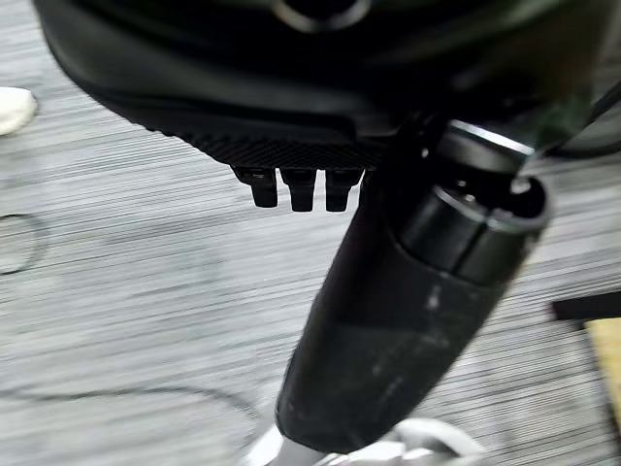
The spot at (42,383) appears at a camera distance of 525 millimeters.
Along the camera's viewing axis, the spot at (528,365) is 592 millimeters out.
From the viewpoint of this photo, the spot at (398,349) is 65 millimeters away.
The camera's distance to the spot at (37,328) comes out to 555 millimeters.
Measured from the camera, the spot at (327,443) is 96 millimeters away.
Between the spot at (50,83) and the spot at (296,255), the object deeper in the scene is the spot at (50,83).
Going straight from the spot at (37,328) to the spot at (296,255) covers 513 millimeters.
